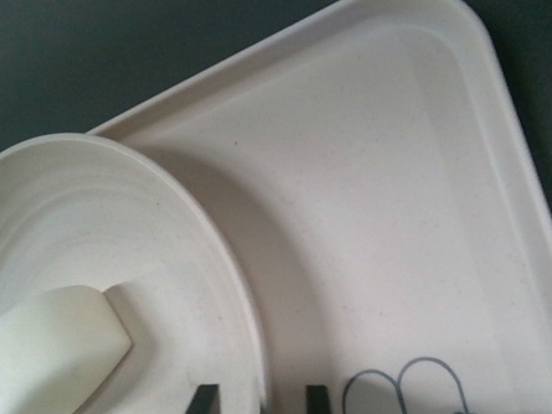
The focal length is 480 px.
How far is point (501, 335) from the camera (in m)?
0.147
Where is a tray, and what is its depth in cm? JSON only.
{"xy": [351, 153], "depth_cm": 16.7}
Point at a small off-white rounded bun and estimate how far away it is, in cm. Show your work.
Location: (46, 355)
Edges: (16, 305), (78, 405)
Size in pixels = √((78 - 16)² + (405 - 305)²) = 118 px
Physical size ≈ 4.8 cm
Depth = focal length · physical size / size in pixels = 480 · 4.8 / 118 = 19.5 cm
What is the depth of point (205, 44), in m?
0.199
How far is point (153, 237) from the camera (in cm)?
20.2
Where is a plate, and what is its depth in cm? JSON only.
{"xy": [68, 208], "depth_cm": 21.6}
